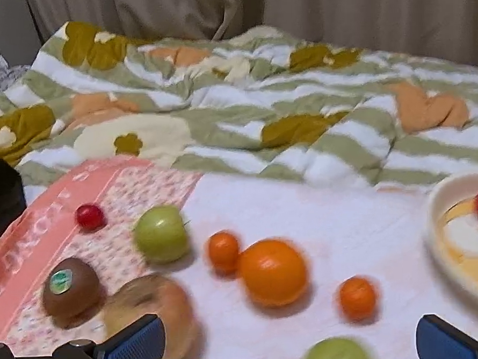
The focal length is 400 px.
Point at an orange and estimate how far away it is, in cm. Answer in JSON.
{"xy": [274, 272], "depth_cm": 31.6}
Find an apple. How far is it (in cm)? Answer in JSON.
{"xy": [161, 236], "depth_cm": 35.0}
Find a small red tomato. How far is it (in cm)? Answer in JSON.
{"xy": [89, 214], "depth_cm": 40.2}
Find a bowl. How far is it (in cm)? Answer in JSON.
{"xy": [453, 189], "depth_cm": 41.0}
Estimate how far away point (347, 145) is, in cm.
76.9
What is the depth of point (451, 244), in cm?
37.8
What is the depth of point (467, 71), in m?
1.19
